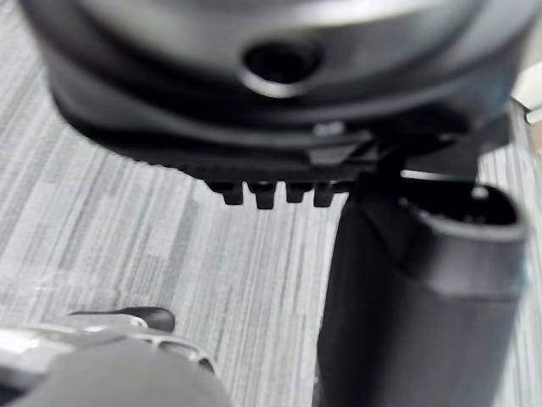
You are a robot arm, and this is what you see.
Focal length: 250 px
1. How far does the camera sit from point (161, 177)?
Point (161, 177) sits 56.9 cm from the camera.
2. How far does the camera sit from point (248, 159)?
Point (248, 159) sits 5.1 cm from the camera.
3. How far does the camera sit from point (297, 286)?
Point (297, 286) sits 67.7 cm from the camera.
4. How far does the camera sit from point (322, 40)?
Point (322, 40) sits 3.6 cm from the camera.
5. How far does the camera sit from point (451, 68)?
Point (451, 68) sits 3.7 cm from the camera.
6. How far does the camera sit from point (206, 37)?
Point (206, 37) sits 3.6 cm from the camera.
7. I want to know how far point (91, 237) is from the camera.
Seen from the camera, point (91, 237) lies at a depth of 50.4 cm.
